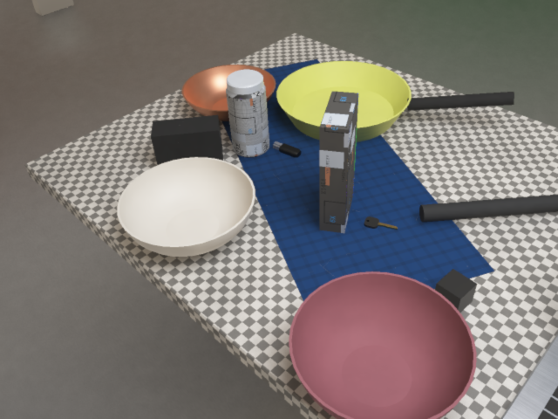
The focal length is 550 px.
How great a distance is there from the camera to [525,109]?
8.096 ft

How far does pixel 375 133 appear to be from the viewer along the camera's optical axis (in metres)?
0.947

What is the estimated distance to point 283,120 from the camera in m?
1.017

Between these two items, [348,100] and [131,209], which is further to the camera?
[131,209]

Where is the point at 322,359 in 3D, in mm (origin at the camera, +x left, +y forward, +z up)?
(-48, 618, -167)

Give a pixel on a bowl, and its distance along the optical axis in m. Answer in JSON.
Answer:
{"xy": [382, 348], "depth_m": 0.636}

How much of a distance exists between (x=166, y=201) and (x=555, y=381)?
0.562 metres

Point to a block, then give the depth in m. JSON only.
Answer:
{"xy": [187, 139], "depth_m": 0.884}

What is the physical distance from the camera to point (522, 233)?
30.29 inches

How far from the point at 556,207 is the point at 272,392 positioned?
953 millimetres

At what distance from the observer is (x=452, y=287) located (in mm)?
660

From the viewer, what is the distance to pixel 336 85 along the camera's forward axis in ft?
3.578

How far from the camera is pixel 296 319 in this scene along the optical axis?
0.596m

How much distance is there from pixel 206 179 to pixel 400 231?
0.990 ft

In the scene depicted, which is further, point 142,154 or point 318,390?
point 142,154

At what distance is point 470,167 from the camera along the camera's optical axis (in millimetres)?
887

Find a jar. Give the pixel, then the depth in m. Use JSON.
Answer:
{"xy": [248, 113], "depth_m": 0.869}

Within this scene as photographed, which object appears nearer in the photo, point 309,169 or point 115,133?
point 309,169

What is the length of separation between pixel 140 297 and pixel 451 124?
1.159m

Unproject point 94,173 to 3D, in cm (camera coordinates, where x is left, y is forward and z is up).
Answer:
(30.8, 92.3, 6.0)

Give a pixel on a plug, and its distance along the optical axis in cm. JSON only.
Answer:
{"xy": [287, 149], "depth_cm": 92.6}
